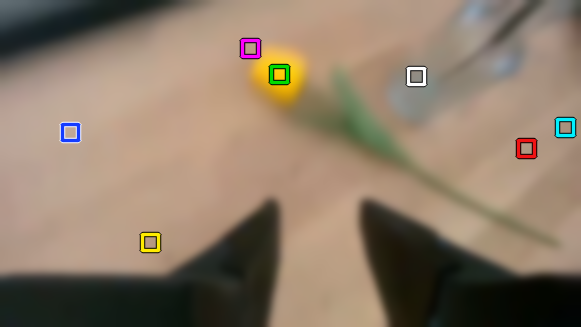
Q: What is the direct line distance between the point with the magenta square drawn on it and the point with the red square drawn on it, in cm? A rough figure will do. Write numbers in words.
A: Twenty-nine centimetres
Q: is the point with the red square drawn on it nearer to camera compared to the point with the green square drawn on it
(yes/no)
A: No
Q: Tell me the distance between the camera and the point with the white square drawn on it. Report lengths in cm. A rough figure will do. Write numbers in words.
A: Twenty-five centimetres
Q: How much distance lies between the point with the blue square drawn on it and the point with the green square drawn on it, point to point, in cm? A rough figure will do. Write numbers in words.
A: Fifteen centimetres
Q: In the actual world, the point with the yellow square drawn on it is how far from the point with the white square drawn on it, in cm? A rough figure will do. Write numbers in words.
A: Twenty-five centimetres
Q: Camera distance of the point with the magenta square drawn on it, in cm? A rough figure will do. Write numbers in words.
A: Twenty-five centimetres
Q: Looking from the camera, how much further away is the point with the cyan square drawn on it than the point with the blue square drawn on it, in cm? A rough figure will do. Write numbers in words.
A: Eleven centimetres
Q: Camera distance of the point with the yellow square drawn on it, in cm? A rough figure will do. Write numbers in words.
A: Twenty centimetres
